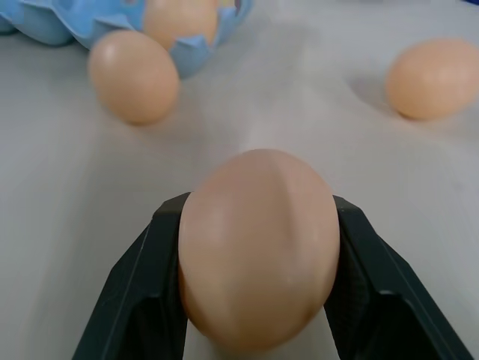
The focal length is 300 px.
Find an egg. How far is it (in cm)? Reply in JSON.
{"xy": [258, 235], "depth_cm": 6.2}
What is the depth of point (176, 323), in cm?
6.1
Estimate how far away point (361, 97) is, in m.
0.193
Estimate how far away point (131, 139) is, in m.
0.155
